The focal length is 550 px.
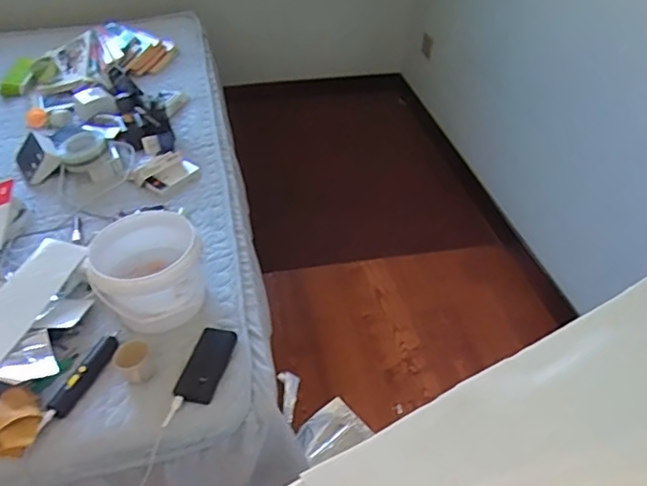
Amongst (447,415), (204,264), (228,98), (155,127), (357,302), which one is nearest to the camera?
(447,415)

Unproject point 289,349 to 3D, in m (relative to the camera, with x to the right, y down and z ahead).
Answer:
(-0.096, 0.299, 1.553)

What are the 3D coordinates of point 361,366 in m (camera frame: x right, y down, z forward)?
(0.105, 0.341, 1.526)

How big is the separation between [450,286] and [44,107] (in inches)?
52.35

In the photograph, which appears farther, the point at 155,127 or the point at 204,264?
the point at 155,127

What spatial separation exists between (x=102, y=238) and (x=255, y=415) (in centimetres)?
45.8

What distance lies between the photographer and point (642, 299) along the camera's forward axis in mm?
755

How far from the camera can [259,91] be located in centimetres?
235.9

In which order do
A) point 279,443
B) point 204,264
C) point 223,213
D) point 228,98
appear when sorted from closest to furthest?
point 279,443 < point 204,264 < point 223,213 < point 228,98

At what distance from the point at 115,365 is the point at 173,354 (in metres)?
0.116

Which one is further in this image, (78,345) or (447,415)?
(78,345)

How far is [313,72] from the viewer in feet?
9.368

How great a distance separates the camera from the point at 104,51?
185.4cm

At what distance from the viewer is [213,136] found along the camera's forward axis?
5.034 feet

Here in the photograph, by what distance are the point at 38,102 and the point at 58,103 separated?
2.11 inches

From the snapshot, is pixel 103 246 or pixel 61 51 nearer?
pixel 103 246

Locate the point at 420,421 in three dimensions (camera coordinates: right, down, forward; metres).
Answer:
(0.109, 0.199, 0.618)

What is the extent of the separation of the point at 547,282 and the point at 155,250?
1.180 meters

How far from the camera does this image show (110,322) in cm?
106.5

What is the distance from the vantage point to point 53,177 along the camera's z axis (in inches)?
55.46

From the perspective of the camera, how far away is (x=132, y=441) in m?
0.886

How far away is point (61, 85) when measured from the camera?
5.672 feet

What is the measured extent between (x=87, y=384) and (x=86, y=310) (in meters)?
0.170
